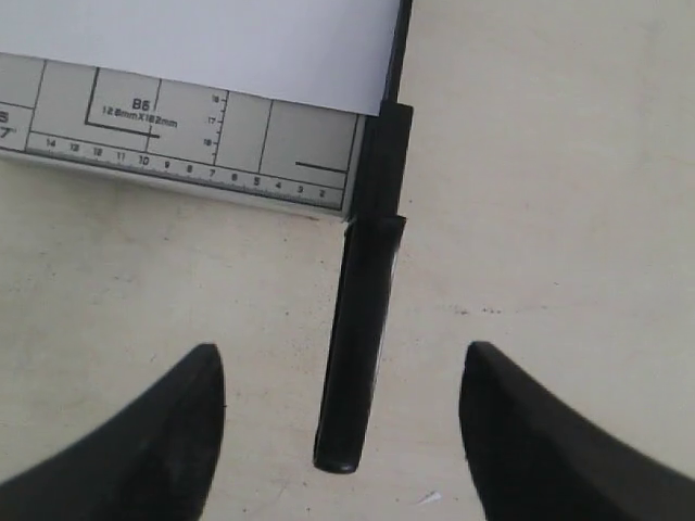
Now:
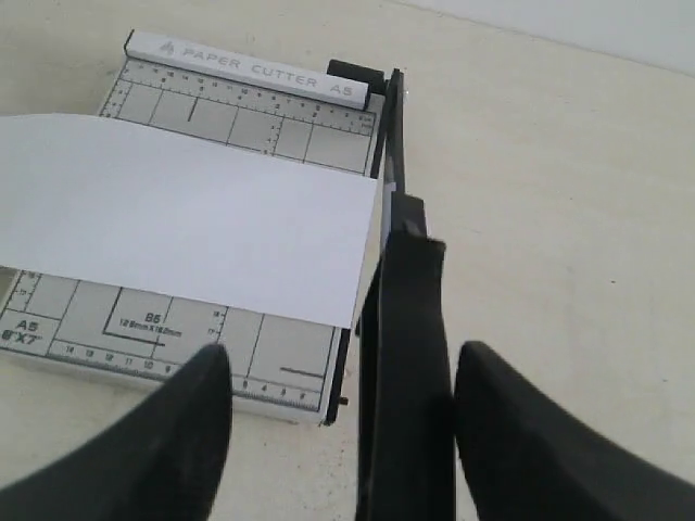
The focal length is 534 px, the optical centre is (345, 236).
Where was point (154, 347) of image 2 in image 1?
[148, 140]
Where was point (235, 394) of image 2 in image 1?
[245, 192]
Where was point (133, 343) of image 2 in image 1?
[122, 135]
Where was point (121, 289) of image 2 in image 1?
[97, 70]
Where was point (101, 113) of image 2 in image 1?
out of view
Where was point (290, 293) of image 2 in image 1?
[302, 72]
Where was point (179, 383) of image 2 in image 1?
on the gripper
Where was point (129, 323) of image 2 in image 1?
[114, 112]
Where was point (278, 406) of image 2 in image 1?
[295, 204]
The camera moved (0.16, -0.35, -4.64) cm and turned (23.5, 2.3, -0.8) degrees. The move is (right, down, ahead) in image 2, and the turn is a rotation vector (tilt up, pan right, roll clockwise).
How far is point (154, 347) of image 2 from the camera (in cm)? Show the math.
Same point in image 1: (148, 140)
Lens distortion: small
With the camera's turn undone = (148, 140) rotated by (-23.5, -2.3, 0.8) degrees = (121, 360)
Parallax in x = 121 - 154 = -33 px
Pixels from centre = 121 - 345 = -224 px
Depth = (focal length * move right - pixels from centre * move ahead) / parallax = (534 * 0.16 - (-224) * (-4.64)) / (-33) = (85.44 - 1039.36) / (-33) = -953.92 / (-33) = 28.9 cm
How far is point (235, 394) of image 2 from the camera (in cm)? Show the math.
Same point in image 1: (245, 192)
Lens distortion: small
With the camera's turn undone = (245, 192) rotated by (-23.5, -2.3, 0.8) degrees = (216, 417)
Parallax in y = 417 - 394 = 23 px
Pixels from centre = 417 - 236 = 181 px
Depth = (focal length * move down - pixels from centre * move ahead) / parallax = (534 * (-0.35) - 181 * (-4.64)) / 23 = (-186.9 - (-839.84)) / 23 = 652.94 / 23 = 28.4 cm
